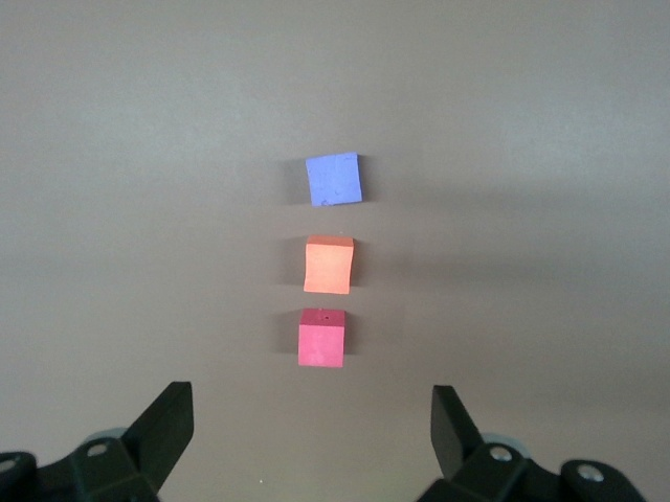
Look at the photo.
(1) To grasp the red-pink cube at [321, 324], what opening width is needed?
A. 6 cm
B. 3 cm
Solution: A
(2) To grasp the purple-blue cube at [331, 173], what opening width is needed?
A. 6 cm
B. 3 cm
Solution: A
